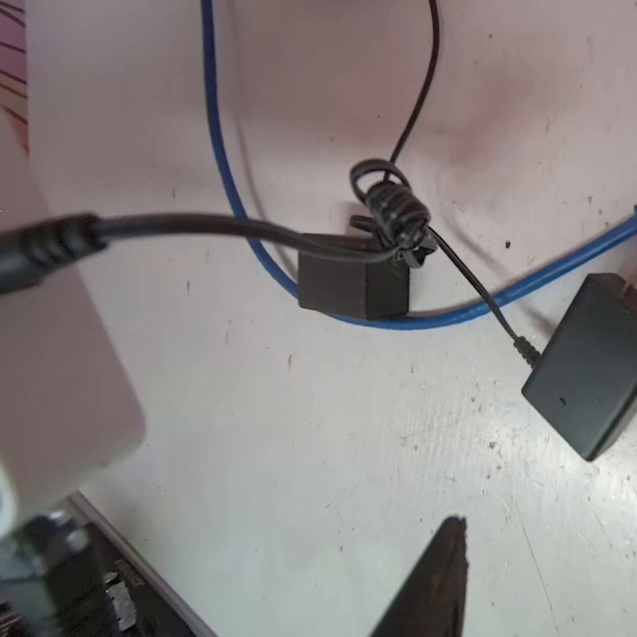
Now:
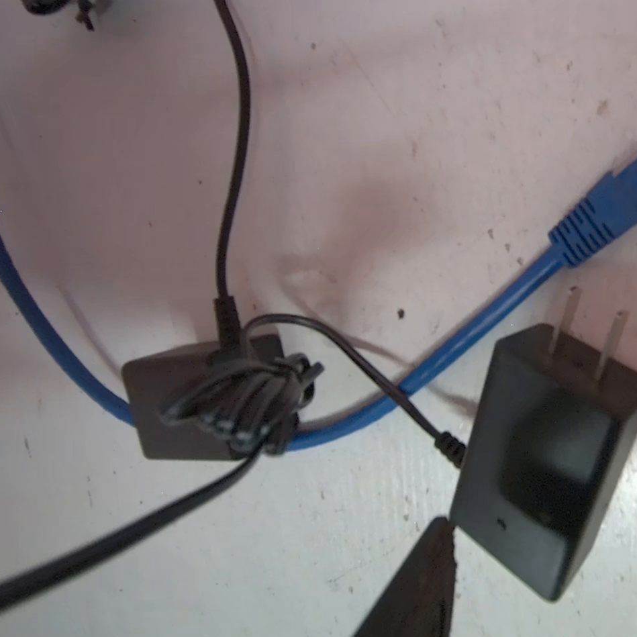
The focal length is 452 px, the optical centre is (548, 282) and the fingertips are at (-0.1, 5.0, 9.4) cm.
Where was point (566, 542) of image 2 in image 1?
[606, 423]
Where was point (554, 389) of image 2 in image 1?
[625, 314]
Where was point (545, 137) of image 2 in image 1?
out of view
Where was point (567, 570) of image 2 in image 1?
[602, 445]
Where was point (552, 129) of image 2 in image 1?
out of view
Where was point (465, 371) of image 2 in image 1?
[549, 295]
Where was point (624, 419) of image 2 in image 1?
out of view
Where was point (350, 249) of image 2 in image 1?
[480, 189]
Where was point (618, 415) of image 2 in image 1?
out of view
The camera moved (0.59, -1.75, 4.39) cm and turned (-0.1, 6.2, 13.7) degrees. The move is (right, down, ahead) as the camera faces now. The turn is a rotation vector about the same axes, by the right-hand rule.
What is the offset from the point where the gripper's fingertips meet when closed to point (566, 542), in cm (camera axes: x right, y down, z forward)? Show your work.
In image 1: (606, 423)
Lens distortion: small
Corrected for the turn = (606, 423) rotated by (0.1, -6.2, -13.7) degrees = (588, 409)
Parallax in y = 409 - 542 = -133 px
Pixels from centre = 409 - 282 = 127 px
Depth = (focal length * move down - pixels from centre * move ahead) / parallax = (452 * (-1.75) - 127 * 4.39) / (-133) = (-791 - 557.53) / (-133) = -1348.53 / (-133) = 10.1 cm
Right of the camera: about 0.4 cm
Down from the camera: about 5.4 cm
From the fingertips = (right, down, depth) - fingertips = (0.4, 5.4, 10.1) - (-0.1, 5.0, 9.4) = (0.5, 0.4, 0.7) cm
Between the fingers? yes
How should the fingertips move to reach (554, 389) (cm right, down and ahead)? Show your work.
In image 1: (625, 314)
Lens distortion: small
Corrected for the turn = (625, 314) rotated by (0.1, -6.2, -13.7) degrees = (581, 300)
Parallax in y = 300 - 389 = -89 px
Pixels from centre = 300 - 282 = 18 px
Depth = (focal length * move down - pixels from centre * move ahead) / parallax = (452 * (-1.75) - 18 * 4.39) / (-89) = (-791 - 79.02) / (-89) = -870.02 / (-89) = 9.8 cm
Right of the camera = (x - centre x) * depth / focal length = (554 - 548) * 9.8 / 452 = 0.1 cm
Down from the camera = (y - centre y) * depth / focal length = (389 - 282) * 9.8 / 452 = 2.3 cm
From the fingertips = (right, down, depth) - fingertips = (0.1, 2.3, 9.8) - (-0.1, 5.0, 9.4) = (0.2, -2.7, 0.4) cm
Between the fingers? no
